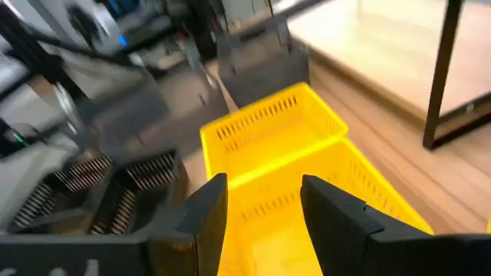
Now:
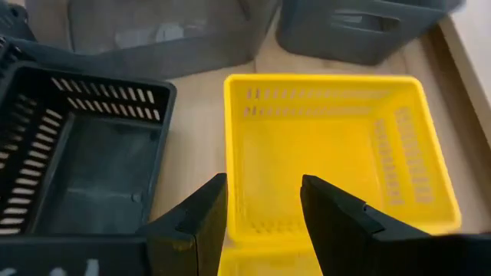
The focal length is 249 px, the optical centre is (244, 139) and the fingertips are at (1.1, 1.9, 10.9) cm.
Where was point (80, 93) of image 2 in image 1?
[139, 174]
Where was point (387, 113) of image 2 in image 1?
[308, 113]
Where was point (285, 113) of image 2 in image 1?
[248, 141]
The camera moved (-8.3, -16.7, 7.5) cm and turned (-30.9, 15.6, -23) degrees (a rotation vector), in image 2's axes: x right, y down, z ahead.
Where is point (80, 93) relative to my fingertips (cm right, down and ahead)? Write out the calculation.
Same point in image 1: (139, 174)
Lens distortion: small
Without the rotation = (139, 174) rotated by (30.9, -15.6, 23) degrees = (48, -50)
Shift in y = -50 − 93 = -143 px
Pixels from centre = -50 − 139 = -189 px
Depth = (focal length × move down − pixels from centre × move ahead) ÷ shift = (249 × (-16.7) − (-189) × 7.5) ÷ (-143) = (-4158.3 − (-1417.5)) ÷ (-143) = -2740.8 ÷ (-143) = 19.2 cm
Right of the camera ≈ -12.8 cm
Down from the camera ≈ -3.6 cm
From the fingertips = (right, down, depth) − fingertips = (-12.8, -3.6, 19.2) − (1.1, 1.9, 10.9) = (-13.9, -5.5, 8.3) cm
If I closed now, would that point be between the fingertips? no
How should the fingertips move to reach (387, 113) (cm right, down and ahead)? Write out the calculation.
Same point in image 1: (308, 113)
Lens distortion: small
Without the rotation = (308, 113) rotated by (30.9, -15.6, 23) degrees = (281, -19)
Shift in y = -19 − 113 = -132 px
Pixels from centre = -19 − 139 = -158 px
Depth = (focal length × move down − pixels from centre × move ahead) ÷ shift = (249 × (-16.7) − (-158) × 7.5) ÷ (-132) = (-4158.3 − (-1185)) ÷ (-132) = -2973.3 ÷ (-132) = 22.5 cm
Right of the camera = (x − centre x) × depth ÷ focal length = (387 − 244) × 22.5 ÷ 249 = 12.9 cm
Down from the camera = (y − centre y) × depth ÷ focal length = (113 − 139) × 22.5 ÷ 249 = -2.3 cm
From the fingertips = (right, down, depth) − fingertips = (12.9, -2.3, 22.5) − (1.1, 1.9, 10.9) = (11.8, -4.2, 11.6) cm
If I closed now, would that point be between the fingertips? no
